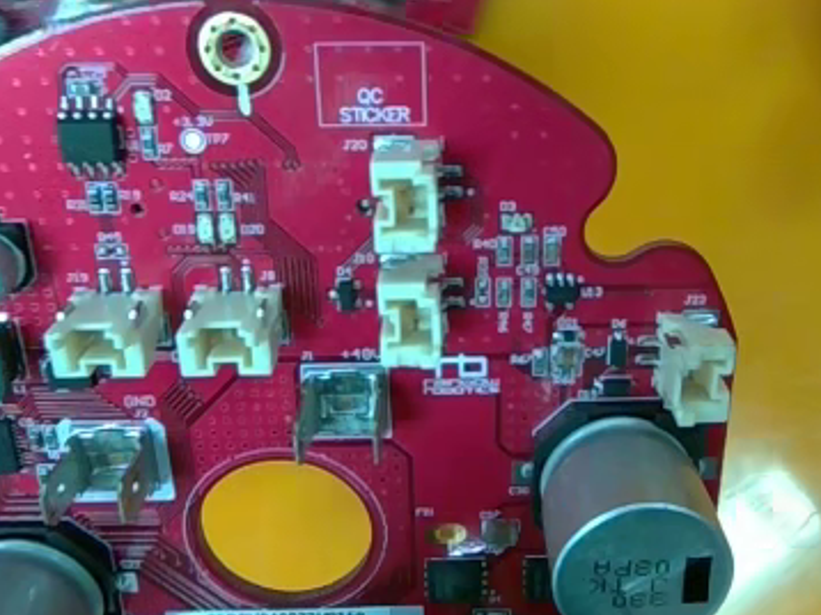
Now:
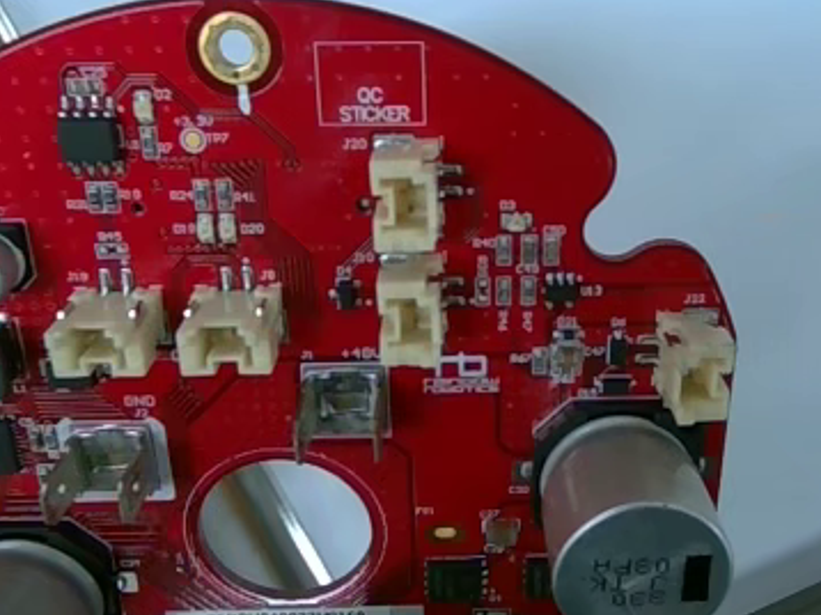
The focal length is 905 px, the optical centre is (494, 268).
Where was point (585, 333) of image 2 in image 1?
moved
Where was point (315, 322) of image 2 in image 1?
moved
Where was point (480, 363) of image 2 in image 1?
moved
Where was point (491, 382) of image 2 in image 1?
moved
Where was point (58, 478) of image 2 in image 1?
moved
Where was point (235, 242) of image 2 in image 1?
moved
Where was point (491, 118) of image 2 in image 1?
moved
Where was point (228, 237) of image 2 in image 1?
moved
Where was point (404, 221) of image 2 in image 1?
moved
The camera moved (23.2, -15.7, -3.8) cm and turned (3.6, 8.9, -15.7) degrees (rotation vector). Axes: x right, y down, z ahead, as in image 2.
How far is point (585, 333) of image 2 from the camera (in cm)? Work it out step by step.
In image 1: it moved, so can't triangulate
Estimated depth ≈ 9.4 cm
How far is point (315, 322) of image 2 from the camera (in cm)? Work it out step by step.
In image 1: it moved, so can't triangulate
Estimated depth ≈ 9.2 cm
